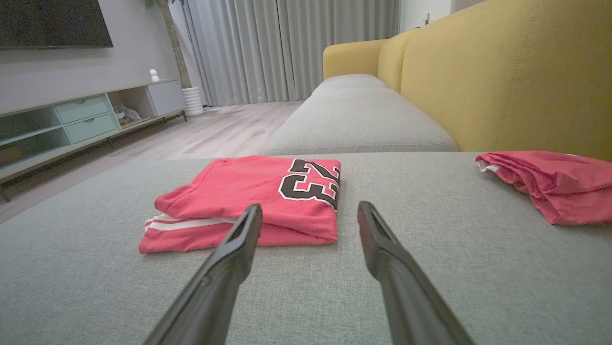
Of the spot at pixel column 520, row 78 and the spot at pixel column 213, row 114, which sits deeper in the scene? The spot at pixel column 213, row 114 is further away.
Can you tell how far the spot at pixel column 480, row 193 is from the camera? 28.9 centimetres from the camera.
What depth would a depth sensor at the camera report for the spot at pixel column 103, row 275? It's 23.7 centimetres away.
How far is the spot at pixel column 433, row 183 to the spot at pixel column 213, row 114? Roughly 341.6 centimetres in a straight line.
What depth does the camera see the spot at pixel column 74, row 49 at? About 190.6 centimetres.
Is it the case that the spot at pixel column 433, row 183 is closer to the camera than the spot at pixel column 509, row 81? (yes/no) yes
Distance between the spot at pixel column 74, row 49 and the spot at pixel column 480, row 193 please Around 300.0 centimetres, point to point.
